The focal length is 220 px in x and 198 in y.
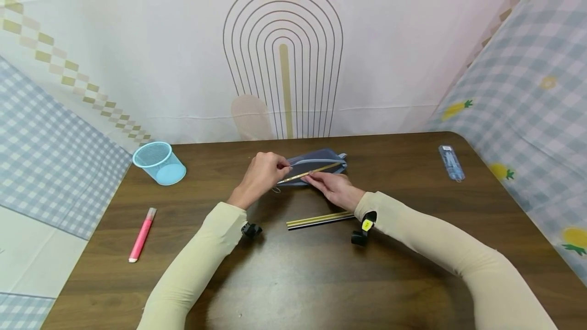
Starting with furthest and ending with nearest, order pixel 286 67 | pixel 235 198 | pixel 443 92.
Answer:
pixel 443 92
pixel 286 67
pixel 235 198

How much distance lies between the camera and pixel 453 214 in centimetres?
51.3

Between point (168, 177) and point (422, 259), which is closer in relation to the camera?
point (422, 259)

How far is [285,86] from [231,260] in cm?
45.2

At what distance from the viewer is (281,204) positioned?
541mm

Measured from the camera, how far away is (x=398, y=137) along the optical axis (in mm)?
673

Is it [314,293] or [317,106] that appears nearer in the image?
[314,293]

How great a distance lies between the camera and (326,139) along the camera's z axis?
0.698m

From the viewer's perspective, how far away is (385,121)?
0.643 m

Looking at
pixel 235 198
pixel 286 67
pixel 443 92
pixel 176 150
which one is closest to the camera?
pixel 235 198

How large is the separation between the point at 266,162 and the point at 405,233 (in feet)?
0.940

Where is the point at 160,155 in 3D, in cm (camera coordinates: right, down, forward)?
(-33.2, -2.8, 55.3)

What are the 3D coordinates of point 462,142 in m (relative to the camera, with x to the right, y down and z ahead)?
(0.509, -0.076, 0.651)

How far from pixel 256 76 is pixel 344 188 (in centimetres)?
34.2

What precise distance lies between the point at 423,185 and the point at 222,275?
52.4 cm

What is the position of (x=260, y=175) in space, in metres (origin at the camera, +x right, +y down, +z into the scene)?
(-0.060, 0.021, 0.424)

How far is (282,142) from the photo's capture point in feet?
2.234

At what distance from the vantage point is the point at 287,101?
56.9 centimetres

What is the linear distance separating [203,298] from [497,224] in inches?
25.46

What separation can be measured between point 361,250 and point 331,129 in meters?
0.380

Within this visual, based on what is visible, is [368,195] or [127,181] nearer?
[368,195]

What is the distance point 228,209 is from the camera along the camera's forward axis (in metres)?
0.395

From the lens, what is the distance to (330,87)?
20.92 inches
